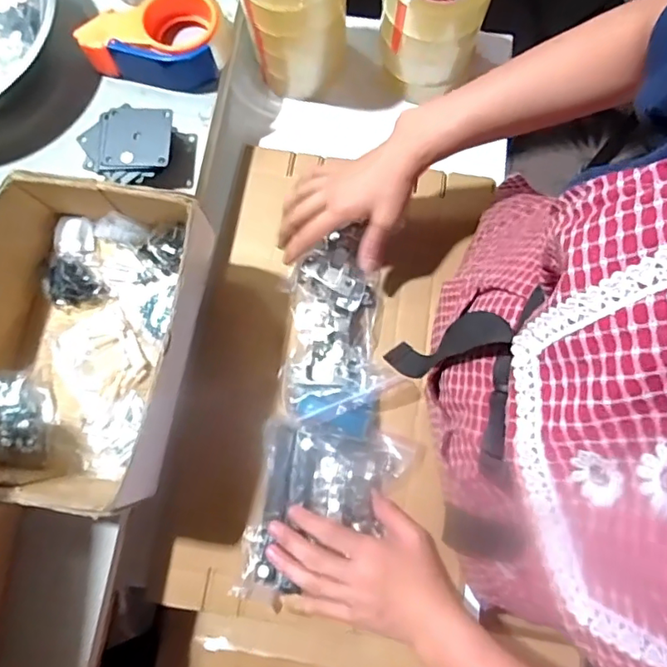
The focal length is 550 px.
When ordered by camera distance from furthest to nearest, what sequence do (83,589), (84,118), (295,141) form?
1. (295,141)
2. (84,118)
3. (83,589)

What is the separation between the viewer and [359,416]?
22.16 inches

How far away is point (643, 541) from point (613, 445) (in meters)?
0.040

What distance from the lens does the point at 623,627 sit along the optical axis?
261 millimetres

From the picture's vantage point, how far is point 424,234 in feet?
2.106

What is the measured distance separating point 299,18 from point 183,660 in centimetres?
68.8

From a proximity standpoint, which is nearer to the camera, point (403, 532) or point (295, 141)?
point (403, 532)

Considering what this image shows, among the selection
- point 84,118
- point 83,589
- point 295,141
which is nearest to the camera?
point 83,589

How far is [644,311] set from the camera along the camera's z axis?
0.755 feet

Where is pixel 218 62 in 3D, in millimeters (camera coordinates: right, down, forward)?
(-127, -299, 576)

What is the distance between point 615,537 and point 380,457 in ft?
1.041

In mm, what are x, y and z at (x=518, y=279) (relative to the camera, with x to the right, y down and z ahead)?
(140, -41, 402)

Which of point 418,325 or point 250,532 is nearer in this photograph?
point 250,532

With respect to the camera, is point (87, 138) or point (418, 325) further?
point (418, 325)

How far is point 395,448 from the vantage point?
57.6cm

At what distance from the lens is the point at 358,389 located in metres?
0.563

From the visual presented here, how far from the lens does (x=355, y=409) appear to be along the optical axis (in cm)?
56.1

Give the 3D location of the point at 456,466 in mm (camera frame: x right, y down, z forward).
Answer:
(93, 98, 421)

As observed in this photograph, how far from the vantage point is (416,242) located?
2.121 ft

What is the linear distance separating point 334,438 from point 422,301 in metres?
0.179

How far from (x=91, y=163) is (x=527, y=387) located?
0.453m

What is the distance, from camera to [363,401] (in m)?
0.554

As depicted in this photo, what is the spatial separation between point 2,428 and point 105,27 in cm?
39.1
